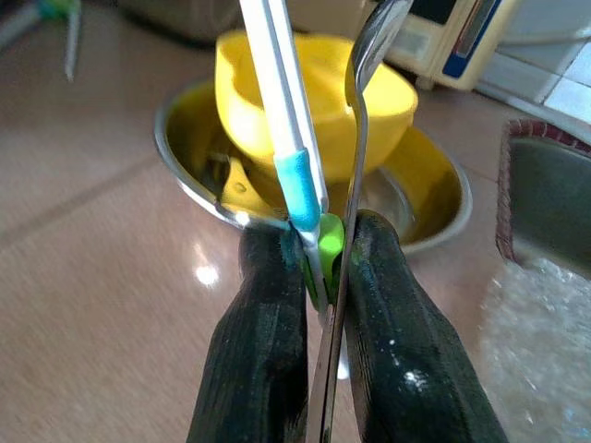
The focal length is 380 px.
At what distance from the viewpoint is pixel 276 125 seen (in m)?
0.08

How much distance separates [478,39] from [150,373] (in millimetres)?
353

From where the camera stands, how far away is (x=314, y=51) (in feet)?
0.77

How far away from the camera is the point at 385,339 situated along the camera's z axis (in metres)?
0.06

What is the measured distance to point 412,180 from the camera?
0.753 feet

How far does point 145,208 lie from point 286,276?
12.3 cm

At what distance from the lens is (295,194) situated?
3.25 inches

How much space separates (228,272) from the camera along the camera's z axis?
0.16 metres

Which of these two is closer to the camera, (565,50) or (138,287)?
(138,287)

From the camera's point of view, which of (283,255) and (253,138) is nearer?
(283,255)

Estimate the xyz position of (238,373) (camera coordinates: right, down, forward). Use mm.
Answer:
(-9, 23, 57)

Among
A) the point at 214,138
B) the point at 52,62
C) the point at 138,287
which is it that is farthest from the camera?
the point at 52,62

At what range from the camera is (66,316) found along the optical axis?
129 millimetres

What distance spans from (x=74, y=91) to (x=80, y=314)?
0.527 ft

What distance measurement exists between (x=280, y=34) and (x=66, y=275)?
0.12 meters

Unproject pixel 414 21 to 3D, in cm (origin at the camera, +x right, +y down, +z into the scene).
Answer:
(10.3, -17.7, 33.0)

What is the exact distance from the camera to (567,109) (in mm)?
454
